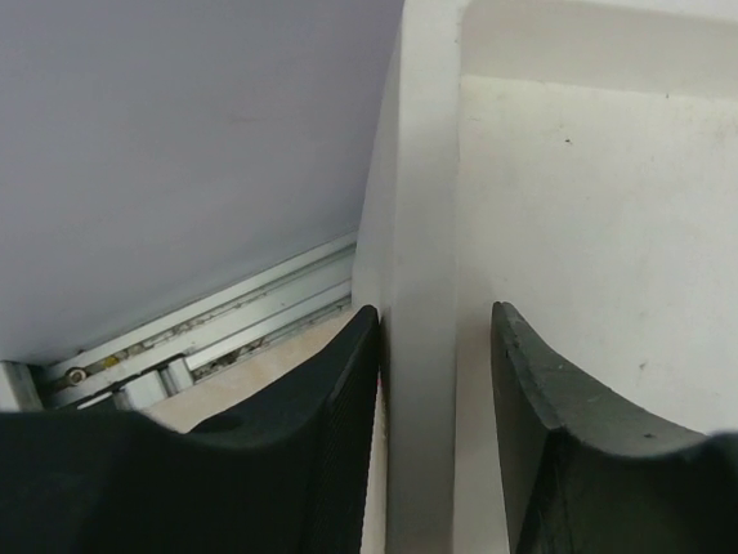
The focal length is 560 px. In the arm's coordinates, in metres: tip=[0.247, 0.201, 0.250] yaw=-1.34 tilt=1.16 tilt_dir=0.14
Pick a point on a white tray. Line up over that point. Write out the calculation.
White tray: at (671, 168)
Going straight down, the gripper lands at: (436, 317)
Offset right in the image ≈ 0.079 m
Offset up in the image ≈ 0.053 m
Image right, in the arm's axes = (cos(yaw), sin(yaw)) = (cos(-1.34), sin(-1.34)) = (0.229, -0.973)
Image up, in the arm's axes = (-sin(yaw), cos(yaw)) = (0.973, 0.229)
Move = offset right * image right + offset up * image up = 0.079 * (0.229, -0.973) + 0.053 * (0.973, 0.229) = (0.070, -0.065) m
New position = tip + move = (0.247, 0.201) + (0.070, -0.065) = (0.317, 0.136) m
Length of the move = sqrt(0.070^2 + (-0.065)^2) = 0.096 m
Already lined up (within 0.02 m)? 0.096 >= 0.02, so no
